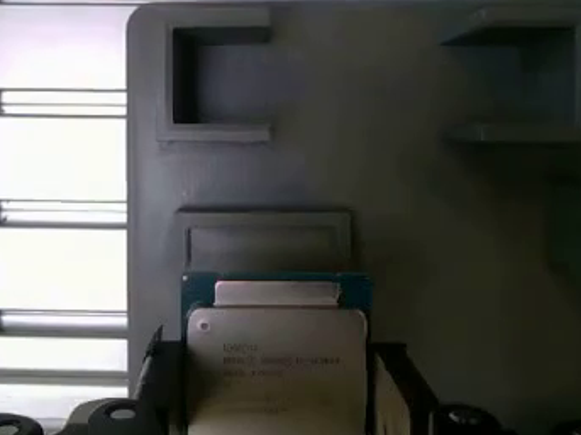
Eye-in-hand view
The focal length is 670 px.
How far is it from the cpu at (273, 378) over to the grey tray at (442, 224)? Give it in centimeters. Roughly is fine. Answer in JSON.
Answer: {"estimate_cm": 10}
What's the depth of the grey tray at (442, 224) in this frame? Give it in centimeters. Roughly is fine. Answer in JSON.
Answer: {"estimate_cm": 24}
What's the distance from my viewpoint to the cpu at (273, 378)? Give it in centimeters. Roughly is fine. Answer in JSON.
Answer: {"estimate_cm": 16}
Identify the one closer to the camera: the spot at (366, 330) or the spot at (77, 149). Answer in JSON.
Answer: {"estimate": "spot at (366, 330)"}
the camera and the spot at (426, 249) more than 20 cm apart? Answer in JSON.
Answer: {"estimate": true}
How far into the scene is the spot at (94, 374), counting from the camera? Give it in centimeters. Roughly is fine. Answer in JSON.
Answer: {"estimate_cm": 24}
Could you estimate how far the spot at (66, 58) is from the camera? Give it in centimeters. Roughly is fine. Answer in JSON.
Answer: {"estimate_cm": 23}
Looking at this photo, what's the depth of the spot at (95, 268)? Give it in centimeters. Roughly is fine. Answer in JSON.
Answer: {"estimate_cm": 24}
